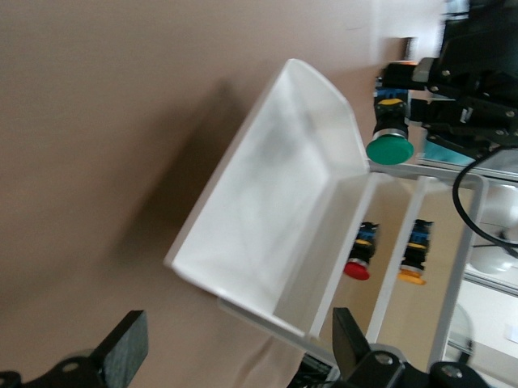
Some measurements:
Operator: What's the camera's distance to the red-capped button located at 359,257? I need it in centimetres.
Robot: 42.1
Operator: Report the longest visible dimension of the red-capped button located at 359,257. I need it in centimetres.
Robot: 8.1
